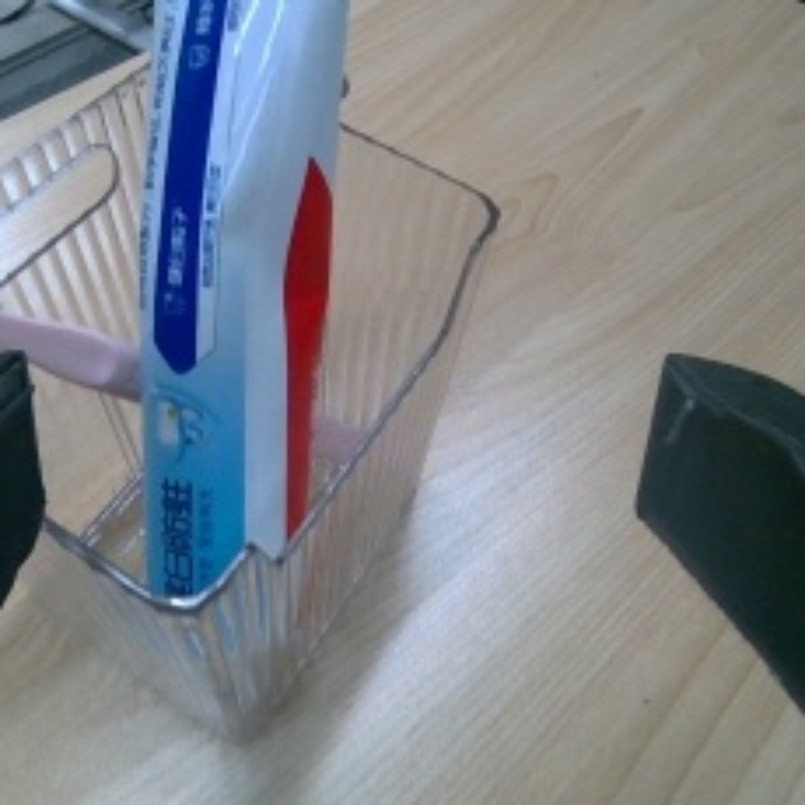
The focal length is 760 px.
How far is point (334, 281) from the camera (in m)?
0.209
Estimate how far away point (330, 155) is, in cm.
15.9
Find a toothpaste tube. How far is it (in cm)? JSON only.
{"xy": [250, 40], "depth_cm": 14.3}
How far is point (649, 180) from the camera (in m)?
0.326
